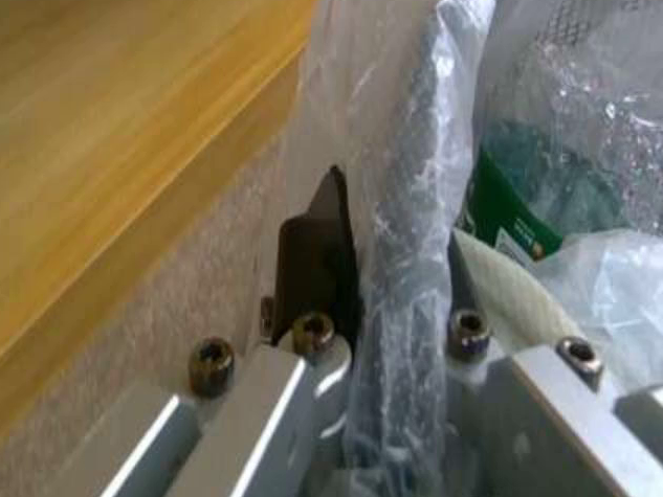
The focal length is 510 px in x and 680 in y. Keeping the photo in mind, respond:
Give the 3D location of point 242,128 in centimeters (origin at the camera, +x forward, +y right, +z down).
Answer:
(50.7, -8.9, -9.1)

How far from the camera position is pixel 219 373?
0.321 feet

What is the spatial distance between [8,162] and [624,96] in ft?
1.354

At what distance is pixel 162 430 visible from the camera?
0.082 metres

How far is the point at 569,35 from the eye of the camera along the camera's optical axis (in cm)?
16.4

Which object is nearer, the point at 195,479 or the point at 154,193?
the point at 195,479

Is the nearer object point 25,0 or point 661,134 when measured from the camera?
point 661,134

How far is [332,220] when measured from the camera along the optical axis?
4.55 inches

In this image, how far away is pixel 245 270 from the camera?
0.531 meters

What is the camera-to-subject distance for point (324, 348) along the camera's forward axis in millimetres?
101

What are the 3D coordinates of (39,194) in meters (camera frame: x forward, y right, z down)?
(0.384, -0.226, -0.032)

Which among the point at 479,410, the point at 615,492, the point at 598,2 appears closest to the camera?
the point at 615,492

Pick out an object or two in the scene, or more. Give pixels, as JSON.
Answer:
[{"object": "green label", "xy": [513, 202]}]

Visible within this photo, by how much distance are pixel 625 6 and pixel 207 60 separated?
1.335 feet

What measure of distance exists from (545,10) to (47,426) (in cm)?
41.8

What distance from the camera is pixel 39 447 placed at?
398 millimetres

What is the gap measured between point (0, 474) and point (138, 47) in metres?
0.297

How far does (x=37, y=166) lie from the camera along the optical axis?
393 millimetres
